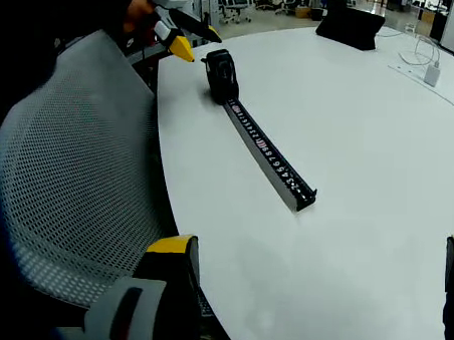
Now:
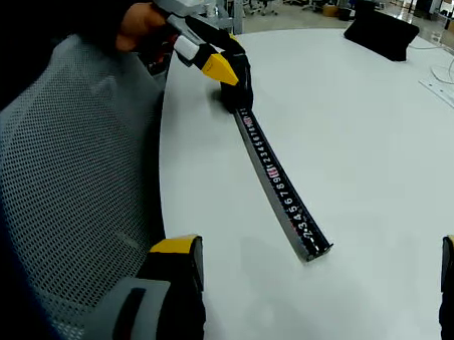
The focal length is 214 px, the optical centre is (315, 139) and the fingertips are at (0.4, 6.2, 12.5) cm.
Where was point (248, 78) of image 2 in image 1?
[233, 73]
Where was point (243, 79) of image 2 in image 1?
[229, 74]
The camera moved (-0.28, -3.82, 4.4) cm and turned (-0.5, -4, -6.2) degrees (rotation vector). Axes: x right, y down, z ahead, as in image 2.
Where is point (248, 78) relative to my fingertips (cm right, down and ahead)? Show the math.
In image 1: (233, 73)
Lens distortion: too large to triangulate
Depth ≈ 30.2 cm
Right of the camera ≈ -10.1 cm
Down from the camera ≈ -9.2 cm
Offset = (right, down, depth) − fingertips = (-10.1, -9.2, 30.2) − (0.4, 6.2, 12.5) = (-10.5, -15.4, 17.7) cm
Between the fingers? no
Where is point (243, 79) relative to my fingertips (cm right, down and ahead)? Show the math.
In image 1: (229, 74)
Lens distortion: too large to triangulate
Depth ≈ 29.4 cm
Right of the camera ≈ -10.6 cm
Down from the camera ≈ -8.9 cm
Offset = (right, down, depth) − fingertips = (-10.6, -8.9, 29.4) − (0.4, 6.2, 12.5) = (-11.0, -15.1, 16.9) cm
Between the fingers? no
